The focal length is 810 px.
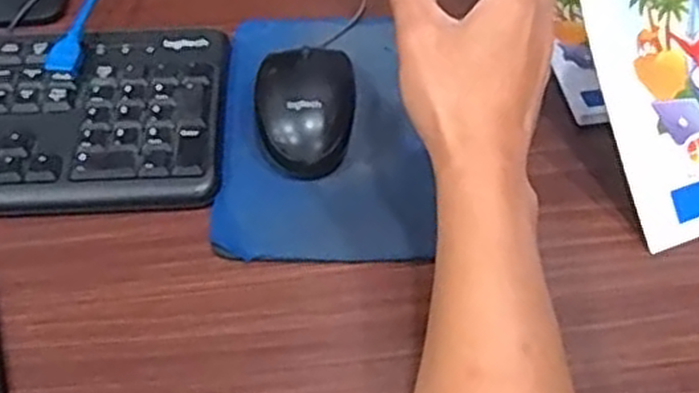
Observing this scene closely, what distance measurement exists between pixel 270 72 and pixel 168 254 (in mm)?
132

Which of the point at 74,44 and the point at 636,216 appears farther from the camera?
the point at 74,44

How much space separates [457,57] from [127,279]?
21.0cm

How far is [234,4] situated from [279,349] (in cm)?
32.4

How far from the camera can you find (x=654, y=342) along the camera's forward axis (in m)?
0.410

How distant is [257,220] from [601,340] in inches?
7.77

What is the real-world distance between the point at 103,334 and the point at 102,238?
2.46 inches

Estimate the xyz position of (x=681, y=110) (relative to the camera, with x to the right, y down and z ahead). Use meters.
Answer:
(0.187, -0.048, 0.458)

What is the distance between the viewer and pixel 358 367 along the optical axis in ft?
1.326

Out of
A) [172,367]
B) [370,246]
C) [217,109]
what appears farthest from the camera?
[217,109]

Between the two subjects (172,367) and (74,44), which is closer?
(172,367)

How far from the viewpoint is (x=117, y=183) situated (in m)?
0.469

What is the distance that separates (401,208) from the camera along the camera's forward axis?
1.545 ft

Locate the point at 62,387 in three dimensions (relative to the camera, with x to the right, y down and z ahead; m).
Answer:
(-0.141, 0.094, 0.400)

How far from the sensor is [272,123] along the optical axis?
48.9 centimetres

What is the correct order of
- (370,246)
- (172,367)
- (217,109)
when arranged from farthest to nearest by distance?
(217,109), (370,246), (172,367)

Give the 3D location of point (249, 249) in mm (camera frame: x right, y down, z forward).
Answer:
(-55, 30, 449)

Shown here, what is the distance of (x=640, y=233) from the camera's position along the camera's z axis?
0.456 m

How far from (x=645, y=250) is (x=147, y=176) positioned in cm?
28.4

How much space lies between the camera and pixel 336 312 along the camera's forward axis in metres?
0.425

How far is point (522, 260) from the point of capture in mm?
343

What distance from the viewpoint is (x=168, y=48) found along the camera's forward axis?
0.542 metres
